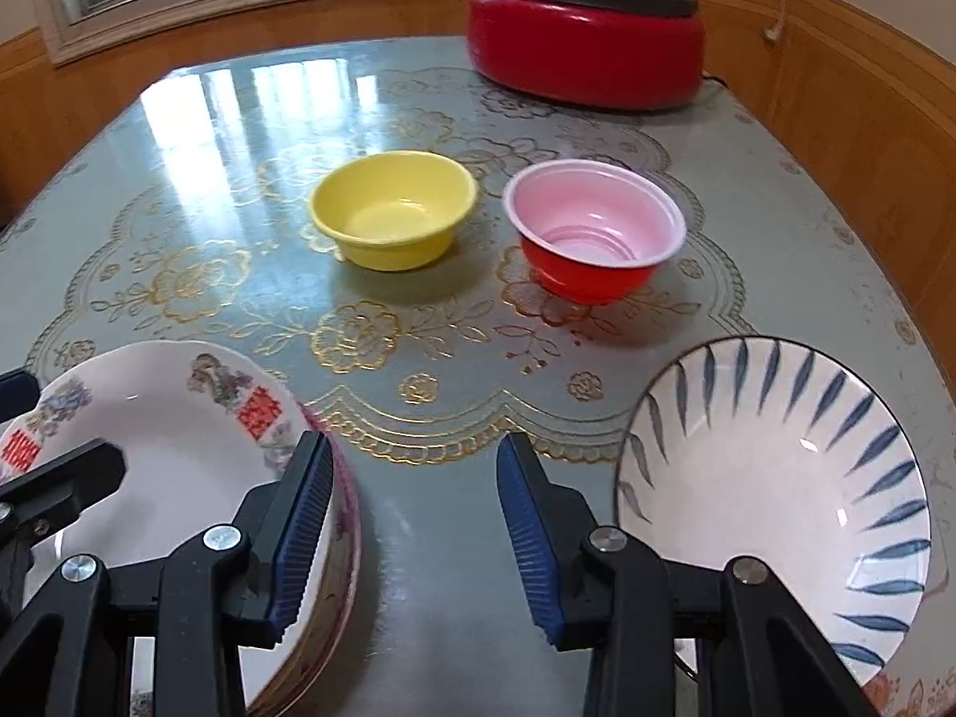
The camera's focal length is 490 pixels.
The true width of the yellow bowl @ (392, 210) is 10.6 centimetres.
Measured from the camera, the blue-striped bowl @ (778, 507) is 17.6 centimetres away.
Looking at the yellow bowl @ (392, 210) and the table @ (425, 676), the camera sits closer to the table.
